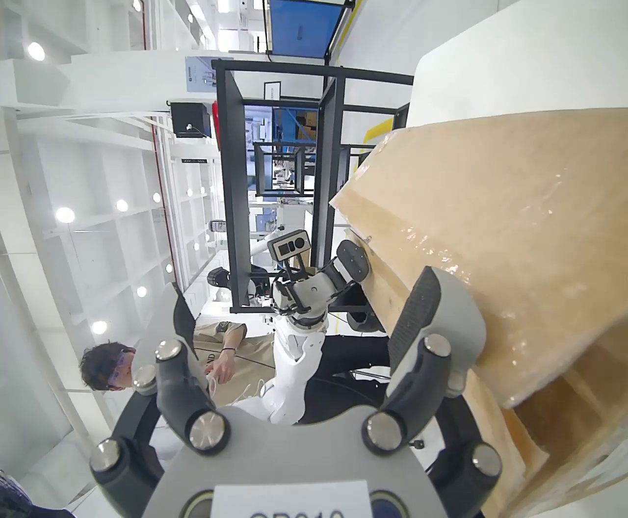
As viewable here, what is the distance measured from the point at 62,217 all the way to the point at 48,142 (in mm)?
1015

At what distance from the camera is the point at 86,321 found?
134.28 inches

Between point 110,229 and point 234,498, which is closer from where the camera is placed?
point 234,498

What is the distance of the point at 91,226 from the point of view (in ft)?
11.802

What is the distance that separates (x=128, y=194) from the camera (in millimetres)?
4339

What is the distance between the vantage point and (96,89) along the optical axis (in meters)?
2.776

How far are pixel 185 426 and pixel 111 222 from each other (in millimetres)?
5147

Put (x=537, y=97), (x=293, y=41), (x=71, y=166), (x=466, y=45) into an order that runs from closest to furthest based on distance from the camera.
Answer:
(x=537, y=97) < (x=466, y=45) < (x=293, y=41) < (x=71, y=166)

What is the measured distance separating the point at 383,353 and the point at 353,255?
29.81 inches

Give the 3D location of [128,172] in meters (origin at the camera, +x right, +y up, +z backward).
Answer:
(-3.340, 1.537, -4.325)

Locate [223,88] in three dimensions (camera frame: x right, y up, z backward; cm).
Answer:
(-22.9, 45.4, -63.3)

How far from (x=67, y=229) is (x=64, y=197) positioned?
457 mm

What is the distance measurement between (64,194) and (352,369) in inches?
174.26

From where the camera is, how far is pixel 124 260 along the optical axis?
4251mm

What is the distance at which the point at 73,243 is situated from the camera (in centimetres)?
329.5

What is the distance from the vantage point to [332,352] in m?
0.894

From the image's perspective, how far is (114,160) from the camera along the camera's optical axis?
4.000 m

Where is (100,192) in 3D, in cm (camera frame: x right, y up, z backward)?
(-337.3, 101.8, -374.9)

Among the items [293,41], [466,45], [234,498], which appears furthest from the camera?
[293,41]

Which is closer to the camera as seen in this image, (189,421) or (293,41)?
(189,421)

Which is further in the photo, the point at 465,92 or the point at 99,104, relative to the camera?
the point at 99,104

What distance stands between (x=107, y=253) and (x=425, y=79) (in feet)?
16.244

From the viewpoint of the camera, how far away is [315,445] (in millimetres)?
61
